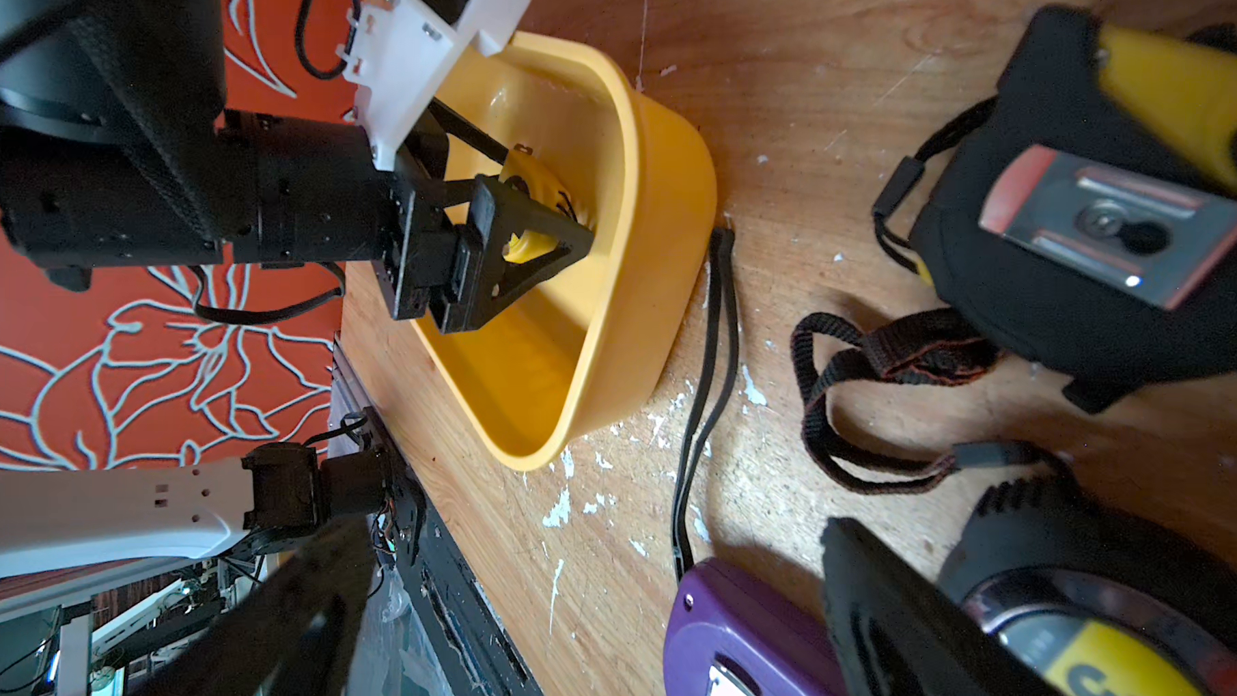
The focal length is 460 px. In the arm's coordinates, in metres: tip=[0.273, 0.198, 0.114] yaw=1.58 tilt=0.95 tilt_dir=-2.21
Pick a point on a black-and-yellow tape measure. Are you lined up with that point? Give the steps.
Black-and-yellow tape measure: at (1097, 225)
Where the gripper would land if it went straight down: (822, 447)
Error right in the picture ≈ 0.071 m
Error up in the picture ≈ 0.061 m
Picture right, in the arm's axes = (cos(yaw), sin(yaw)) = (cos(1.58), sin(1.58)) = (-0.009, 1.000)
Picture up, in the arm's axes = (-sin(yaw), cos(yaw)) = (-1.000, -0.009)
Move = error right · picture right + error up · picture up = 0.071 · (-0.009, 1.000) + 0.061 · (-1.000, -0.009) = (-0.062, 0.070) m
Goal = tip + move = (0.273, 0.198) + (-0.062, 0.070) = (0.211, 0.268) m
Distance to move = √((-0.062)² + 0.070²) = 0.094 m
Lined up (within 0.02 m)? 0.094 ≥ 0.02, so no
